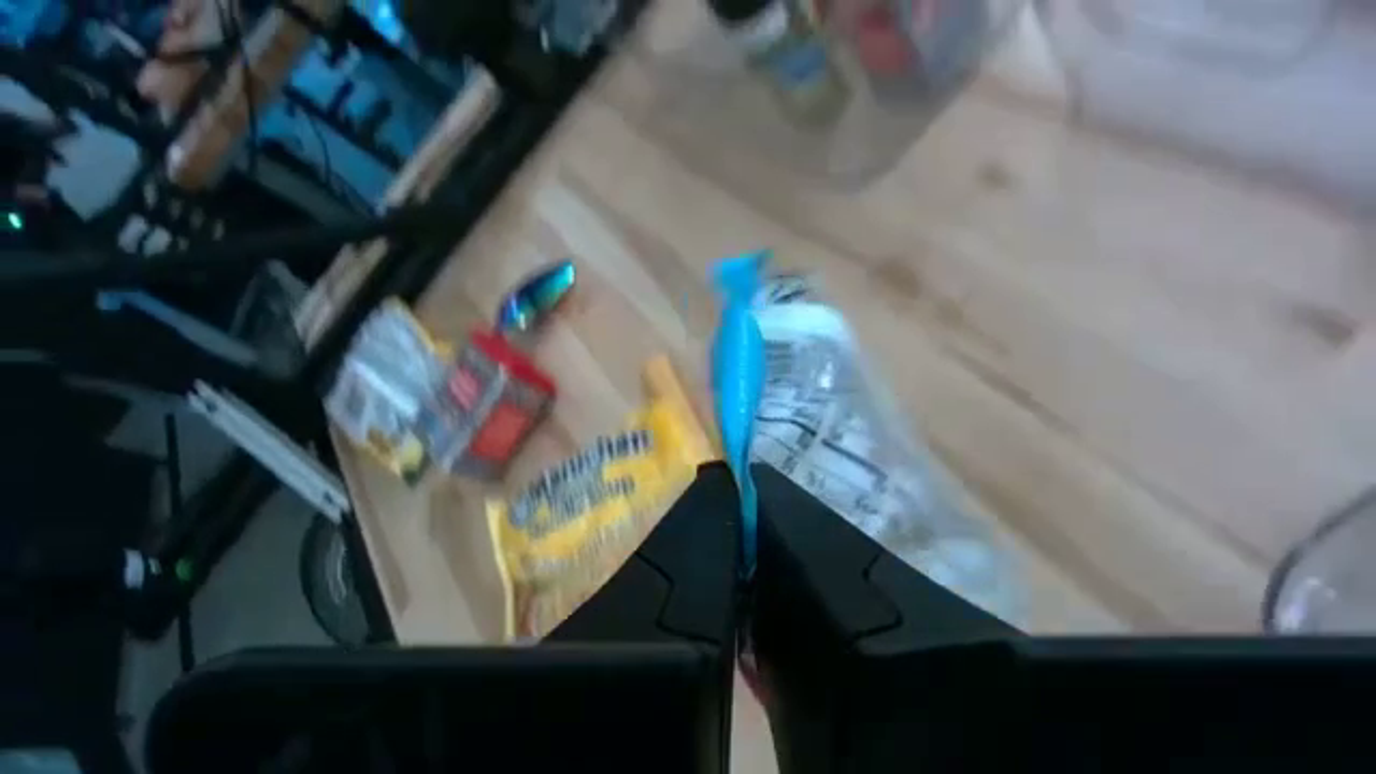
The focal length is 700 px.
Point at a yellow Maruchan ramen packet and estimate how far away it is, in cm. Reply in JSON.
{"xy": [570, 527], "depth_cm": 36.4}
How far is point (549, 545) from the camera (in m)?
0.367
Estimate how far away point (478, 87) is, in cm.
65.2
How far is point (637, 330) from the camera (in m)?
0.446
